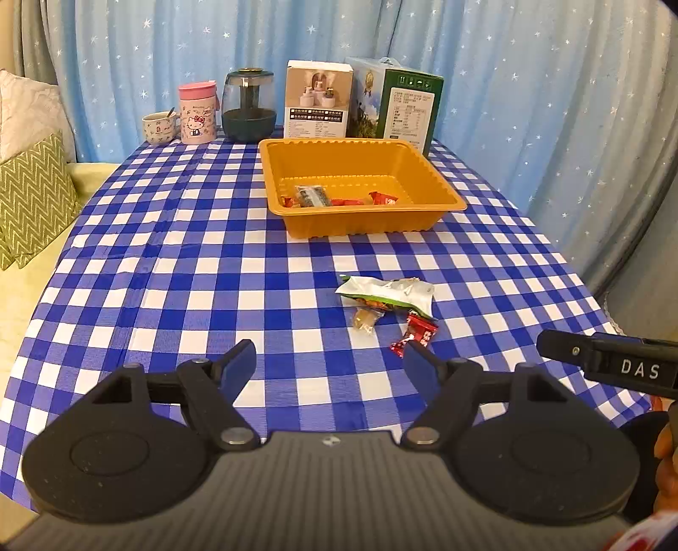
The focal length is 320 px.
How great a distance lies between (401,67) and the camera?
537mm

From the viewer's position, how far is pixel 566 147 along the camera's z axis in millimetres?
800

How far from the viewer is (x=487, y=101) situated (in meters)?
0.780

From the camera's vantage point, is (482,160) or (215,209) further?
(482,160)

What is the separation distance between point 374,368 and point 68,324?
34.0cm

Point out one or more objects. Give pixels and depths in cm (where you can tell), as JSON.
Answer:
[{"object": "silver-and-green pouch", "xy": [388, 293], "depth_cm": 33.0}, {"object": "red-wrapped candy", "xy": [416, 335]}, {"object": "dark-based clear jar", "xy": [249, 106]}, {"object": "blue-and-white checked tablecloth", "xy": [170, 263], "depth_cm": 35.5}, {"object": "pink lidded cup", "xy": [198, 113], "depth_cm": 59.6}, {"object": "spoon", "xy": [170, 112], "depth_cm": 60.3}]

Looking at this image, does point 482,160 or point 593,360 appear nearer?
point 593,360

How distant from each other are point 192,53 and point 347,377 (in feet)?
3.315

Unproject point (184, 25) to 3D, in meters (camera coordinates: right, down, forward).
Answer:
(-0.453, -0.752, 0.680)

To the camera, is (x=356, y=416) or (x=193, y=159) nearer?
(x=356, y=416)

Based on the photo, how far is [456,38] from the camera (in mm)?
677

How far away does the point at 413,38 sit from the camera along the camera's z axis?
0.671 metres

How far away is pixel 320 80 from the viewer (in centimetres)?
55.4

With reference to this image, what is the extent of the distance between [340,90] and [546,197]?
34.15 inches

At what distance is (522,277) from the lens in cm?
40.5

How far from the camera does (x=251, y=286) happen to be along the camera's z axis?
34.6 cm

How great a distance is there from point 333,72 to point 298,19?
1.271ft

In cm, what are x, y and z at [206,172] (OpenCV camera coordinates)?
(-22.6, -17.4, 52.6)
